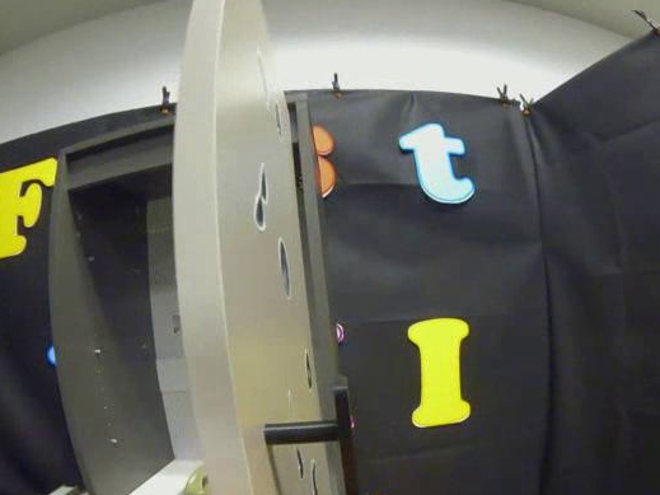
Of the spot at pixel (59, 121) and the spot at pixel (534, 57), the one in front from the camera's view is the spot at pixel (59, 121).
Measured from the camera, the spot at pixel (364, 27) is 129.3 centimetres away.
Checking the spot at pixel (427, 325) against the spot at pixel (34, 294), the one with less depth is the spot at pixel (34, 294).
